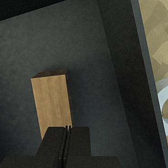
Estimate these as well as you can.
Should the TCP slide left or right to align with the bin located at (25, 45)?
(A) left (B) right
A

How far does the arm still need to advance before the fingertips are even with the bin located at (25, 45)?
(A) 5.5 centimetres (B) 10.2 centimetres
A

